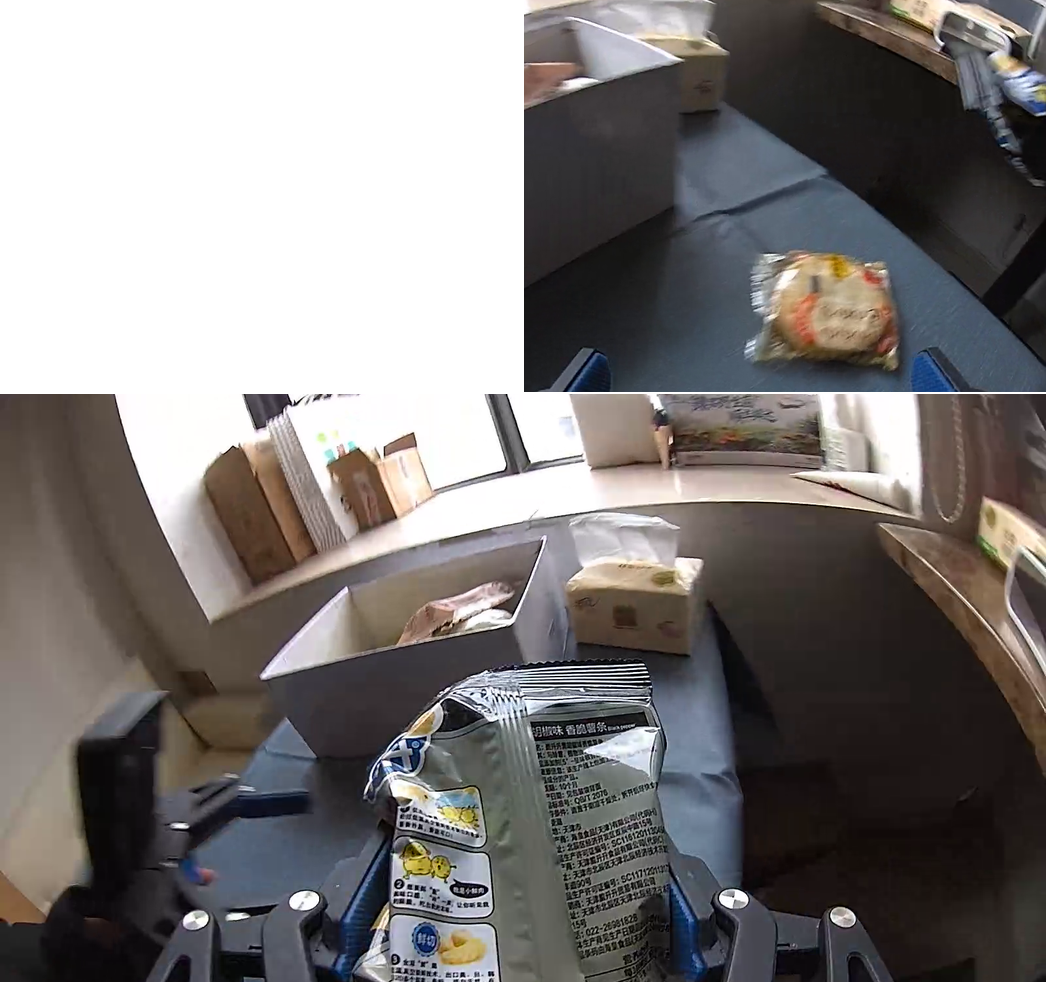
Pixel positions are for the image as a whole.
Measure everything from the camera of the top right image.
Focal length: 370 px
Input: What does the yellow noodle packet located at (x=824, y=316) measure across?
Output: Just about 95 mm.
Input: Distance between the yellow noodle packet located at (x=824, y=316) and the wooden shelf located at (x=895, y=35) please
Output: Roughly 471 mm.
